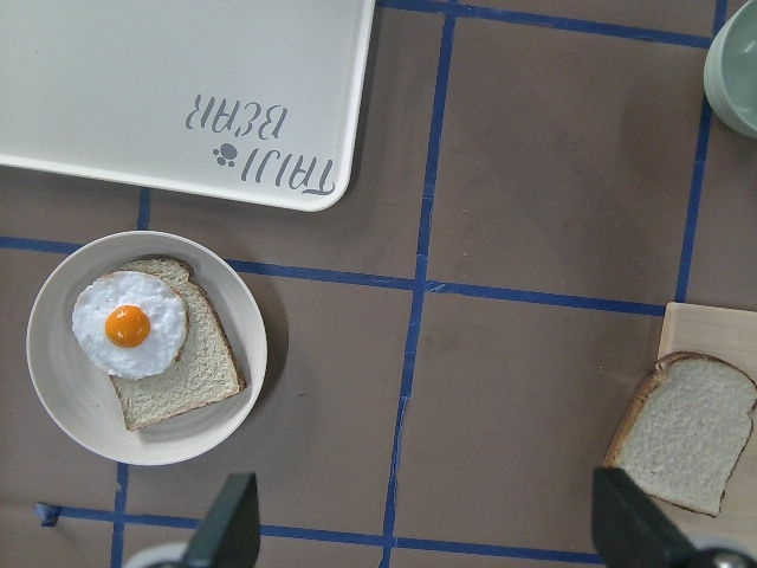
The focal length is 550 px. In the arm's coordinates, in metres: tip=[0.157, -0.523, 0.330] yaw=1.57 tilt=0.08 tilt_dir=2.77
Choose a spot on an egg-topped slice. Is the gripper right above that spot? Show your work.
Egg-topped slice: at (130, 316)
Going straight down, the gripper lands at: (386, 340)
Offset right in the picture ≈ -0.211 m
Offset up in the picture ≈ 0.028 m
Picture right, in the arm's axes = (cos(yaw), sin(yaw)) = (cos(1.57), sin(1.57)) = (0.001, 1.000)
Picture up, in the arm's axes = (-sin(yaw), cos(yaw)) = (-1.000, 0.001)
Move = offset right × picture right + offset up × picture up = -0.211 × (0.001, 1.000) + 0.028 × (-1.000, 0.001) = (-0.028, -0.211) m
New position = tip + move = (0.157, -0.523) + (-0.028, -0.211) = (0.129, -0.734) m
Length of the move = √((-0.028)² + (-0.211)²) = 0.213 m
Lined up (within 0.02 m)? 0.213 ≥ 0.02, so no
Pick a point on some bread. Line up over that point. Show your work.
Bread: at (684, 431)
Going straight down, the gripper lands at: (386, 340)
Offset right in the picture ≈ 0.261 m
Offset up in the picture ≈ -0.082 m
Picture right, in the arm's axes = (cos(yaw), sin(yaw)) = (cos(1.57), sin(1.57)) = (0.001, 1.000)
Picture up, in the arm's axes = (-sin(yaw), cos(yaw)) = (-1.000, 0.001)
Move = offset right × picture right + offset up × picture up = 0.261 × (0.001, 1.000) + (-0.082) × (-1.000, 0.001) = (0.082, 0.261) m
New position = tip + move = (0.157, -0.523) + (0.082, 0.261) = (0.239, -0.262) m
Length of the move = √(0.082² + 0.261²) = 0.274 m
Already lined up (within 0.02 m)? 0.274 ≥ 0.02, so no
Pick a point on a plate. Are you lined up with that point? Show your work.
Plate: at (77, 395)
Going straight down, the gripper lands at: (386, 340)
Offset right in the picture ≈ -0.269 m
Offset up in the picture ≈ -0.042 m
Picture right, in the arm's axes = (cos(yaw), sin(yaw)) = (cos(1.57), sin(1.57)) = (0.001, 1.000)
Picture up, in the arm's axes = (-sin(yaw), cos(yaw)) = (-1.000, 0.001)
Move = offset right × picture right + offset up × picture up = -0.269 × (0.001, 1.000) + (-0.042) × (-1.000, 0.001) = (0.042, -0.269) m
New position = tip + move = (0.157, -0.523) + (0.042, -0.269) = (0.199, -0.792) m
Length of the move = √(0.042² + (-0.269)²) = 0.272 m
Lined up (within 0.02 m)? 0.272 ≥ 0.02, so no
